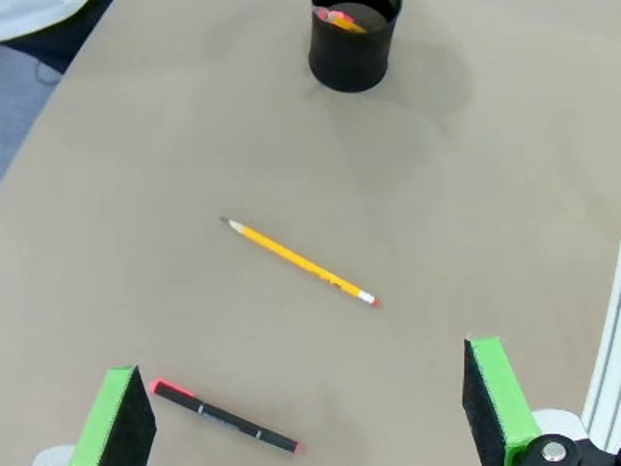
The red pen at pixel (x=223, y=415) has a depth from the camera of 46.3 cm.
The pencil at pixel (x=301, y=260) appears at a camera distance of 51.1 cm.
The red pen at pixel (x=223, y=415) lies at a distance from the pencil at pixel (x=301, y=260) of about 15.1 cm.
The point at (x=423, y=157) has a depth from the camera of 55.0 cm.
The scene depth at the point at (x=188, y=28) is 59.2 cm.
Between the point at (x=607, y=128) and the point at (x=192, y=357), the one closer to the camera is the point at (x=192, y=357).
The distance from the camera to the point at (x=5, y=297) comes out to 49.8 cm.
